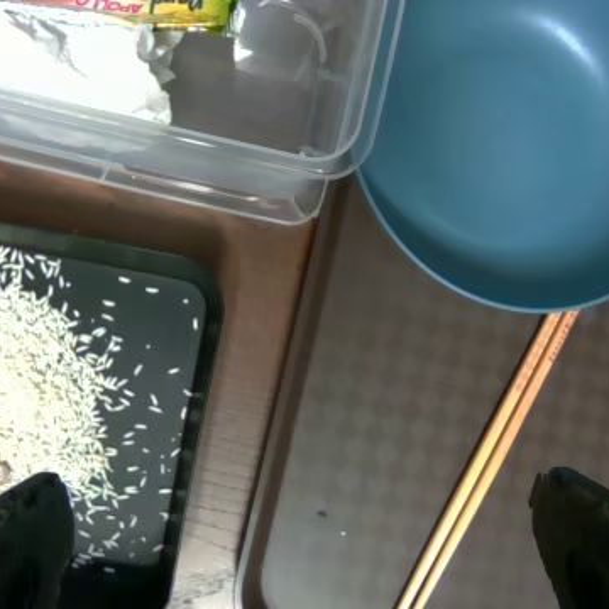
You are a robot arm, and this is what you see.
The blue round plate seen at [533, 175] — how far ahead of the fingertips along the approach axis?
around 26.5 cm
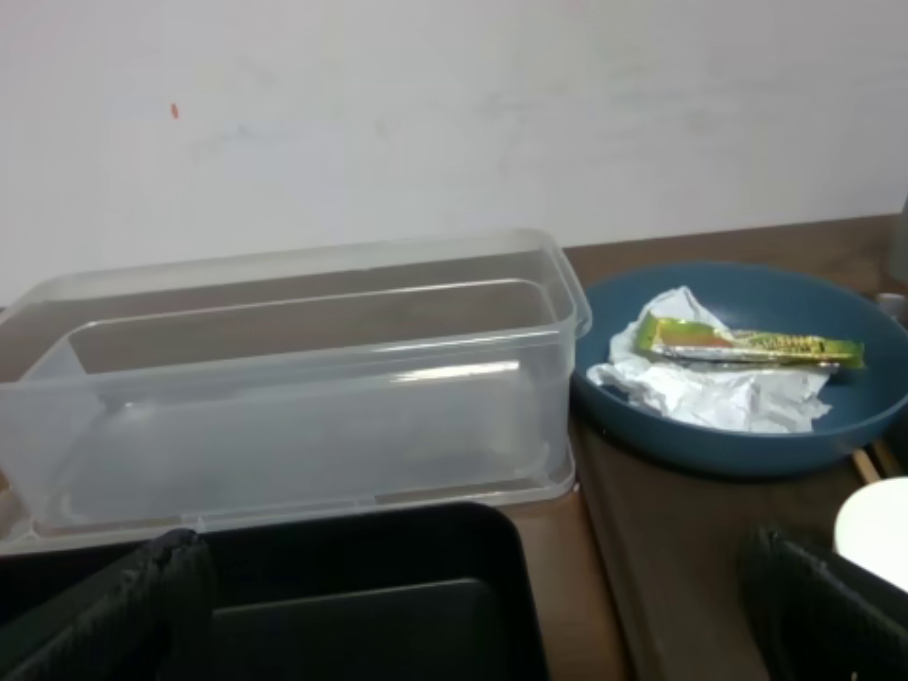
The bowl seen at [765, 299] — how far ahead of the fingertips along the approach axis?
around 33.4 cm
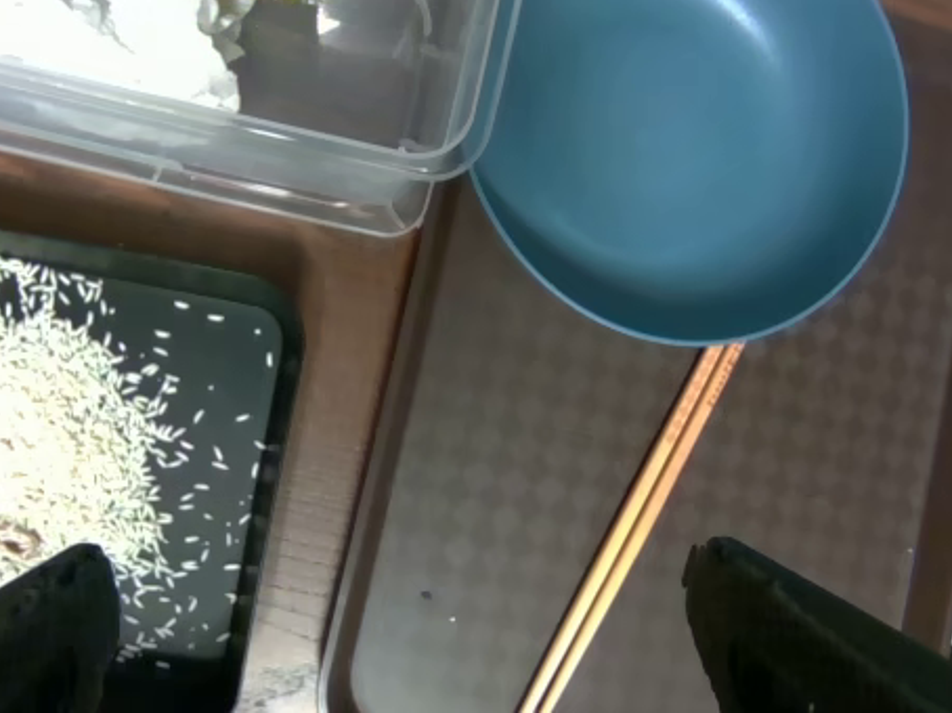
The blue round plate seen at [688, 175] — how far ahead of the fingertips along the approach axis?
around 26.5 cm
